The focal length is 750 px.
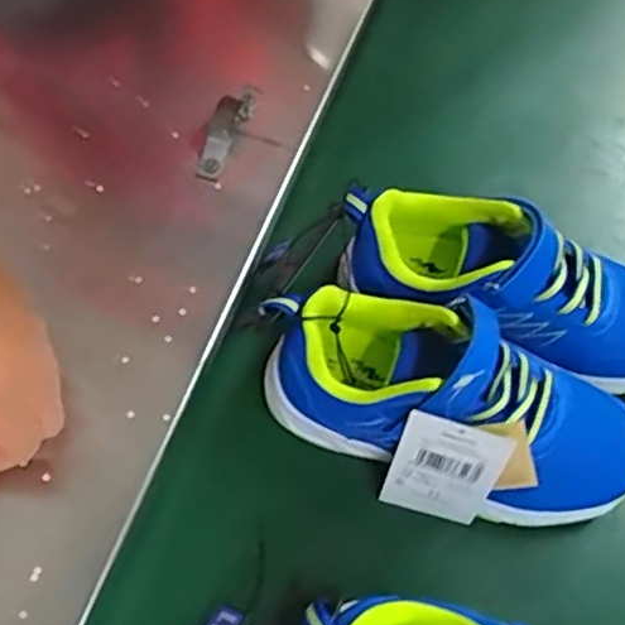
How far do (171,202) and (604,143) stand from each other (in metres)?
0.423

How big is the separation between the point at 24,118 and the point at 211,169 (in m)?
0.358

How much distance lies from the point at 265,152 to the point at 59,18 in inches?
8.60

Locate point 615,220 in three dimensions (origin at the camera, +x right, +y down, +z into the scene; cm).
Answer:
(19.5, -5.9, 48.6)

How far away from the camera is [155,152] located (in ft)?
2.506

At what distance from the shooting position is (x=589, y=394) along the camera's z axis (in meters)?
0.378

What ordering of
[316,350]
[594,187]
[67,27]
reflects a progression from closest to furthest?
[316,350] → [594,187] → [67,27]

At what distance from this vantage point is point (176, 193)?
766mm

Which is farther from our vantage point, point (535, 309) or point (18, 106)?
point (18, 106)

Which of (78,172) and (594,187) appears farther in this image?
(78,172)

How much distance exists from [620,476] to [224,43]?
0.583 metres

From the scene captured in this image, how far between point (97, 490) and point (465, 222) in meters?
0.429

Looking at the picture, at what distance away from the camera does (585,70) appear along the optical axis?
55.5cm

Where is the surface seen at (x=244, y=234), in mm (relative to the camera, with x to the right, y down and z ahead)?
(-69, -79, 764)

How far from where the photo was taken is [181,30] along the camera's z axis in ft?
2.458

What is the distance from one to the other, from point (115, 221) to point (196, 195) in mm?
86

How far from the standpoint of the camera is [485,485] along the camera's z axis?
0.356 meters

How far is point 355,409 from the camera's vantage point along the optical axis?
35.6 cm

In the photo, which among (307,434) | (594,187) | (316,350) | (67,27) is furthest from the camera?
(67,27)

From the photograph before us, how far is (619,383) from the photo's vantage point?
0.407m

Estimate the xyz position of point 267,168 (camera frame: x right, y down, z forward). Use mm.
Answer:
(-45, -142, 755)

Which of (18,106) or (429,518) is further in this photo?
(18,106)

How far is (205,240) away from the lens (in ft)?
2.525
